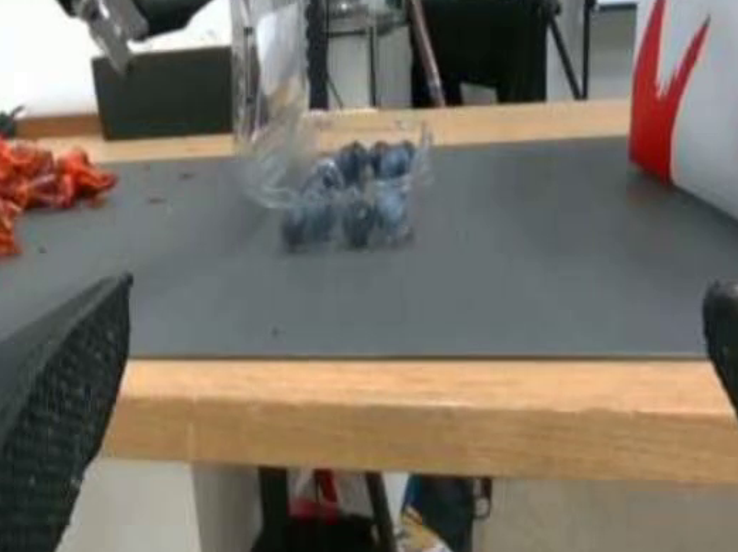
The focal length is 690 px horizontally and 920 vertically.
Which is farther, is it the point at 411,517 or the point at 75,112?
the point at 411,517

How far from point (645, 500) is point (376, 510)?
66.7 cm

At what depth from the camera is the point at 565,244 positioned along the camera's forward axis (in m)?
0.38

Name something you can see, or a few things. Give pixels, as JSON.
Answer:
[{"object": "takeout container", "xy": [350, 194]}]

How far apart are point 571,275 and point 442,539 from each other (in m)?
1.08

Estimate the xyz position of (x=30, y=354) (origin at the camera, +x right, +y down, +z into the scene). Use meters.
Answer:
(-0.046, 0.008, 0.092)

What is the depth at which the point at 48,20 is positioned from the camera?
90.9cm

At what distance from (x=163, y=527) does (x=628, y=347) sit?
1013mm

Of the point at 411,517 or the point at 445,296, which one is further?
the point at 411,517

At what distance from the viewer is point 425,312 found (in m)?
0.31

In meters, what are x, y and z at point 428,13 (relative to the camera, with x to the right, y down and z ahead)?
(0.241, -0.813, 2.832)

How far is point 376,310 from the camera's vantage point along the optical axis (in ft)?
1.03

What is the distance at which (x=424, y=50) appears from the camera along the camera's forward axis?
2731 millimetres

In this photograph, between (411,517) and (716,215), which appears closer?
(716,215)

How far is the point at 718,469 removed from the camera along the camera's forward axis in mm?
227

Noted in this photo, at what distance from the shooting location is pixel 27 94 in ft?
3.09

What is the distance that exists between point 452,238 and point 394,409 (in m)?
0.17

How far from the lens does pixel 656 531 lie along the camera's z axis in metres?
1.49
